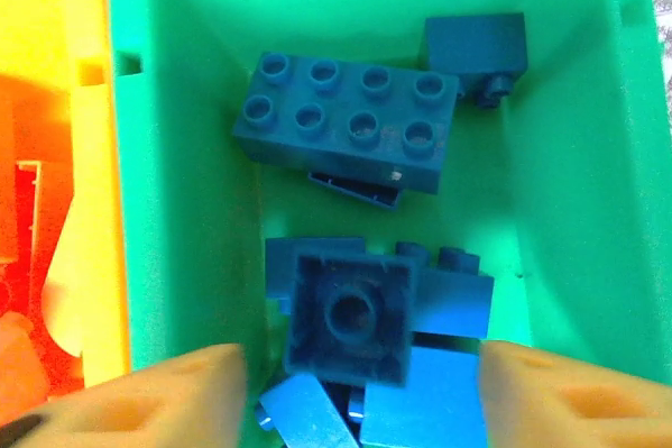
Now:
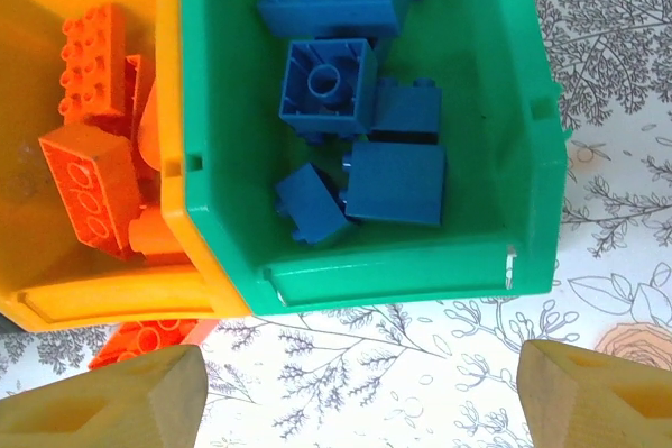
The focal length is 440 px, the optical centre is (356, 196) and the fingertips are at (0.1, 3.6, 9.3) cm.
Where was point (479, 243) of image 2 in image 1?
out of view
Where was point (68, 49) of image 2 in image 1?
out of view
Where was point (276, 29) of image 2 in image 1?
[257, 157]
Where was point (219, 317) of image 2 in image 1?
out of view
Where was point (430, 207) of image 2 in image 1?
[474, 442]
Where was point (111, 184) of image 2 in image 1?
out of view
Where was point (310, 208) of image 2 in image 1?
[308, 428]
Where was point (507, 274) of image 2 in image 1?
out of view
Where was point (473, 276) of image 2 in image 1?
out of view
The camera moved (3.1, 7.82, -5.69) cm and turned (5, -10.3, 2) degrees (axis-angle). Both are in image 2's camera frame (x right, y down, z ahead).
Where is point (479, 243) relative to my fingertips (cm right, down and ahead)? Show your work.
Same point in image 1: out of view, so can't triangulate
Estimated depth: about 15.6 cm
Right of the camera = (x - centre x) * depth / focal length = (479 - 356) * 15.6 / 440 = 4.4 cm
Down from the camera = (y - centre y) * depth / focal length = (243 - 196) * 15.6 / 440 = 1.7 cm
Offset = (right, down, depth) - fingertips = (4.4, 1.7, 15.6) - (0.1, 3.6, 9.3) = (4.3, -1.9, 6.3) cm
Between the fingers? no
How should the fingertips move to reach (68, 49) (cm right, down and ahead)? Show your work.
Same point in image 1: out of view, so can't triangulate
Estimated depth: about 22.6 cm
Right of the camera: about -15.0 cm
Down from the camera: about -7.6 cm
Offset = (right, down, depth) - fingertips = (-15.0, -7.6, 22.6) - (0.1, 3.6, 9.3) = (-15.1, -11.2, 13.3) cm
Between the fingers? no
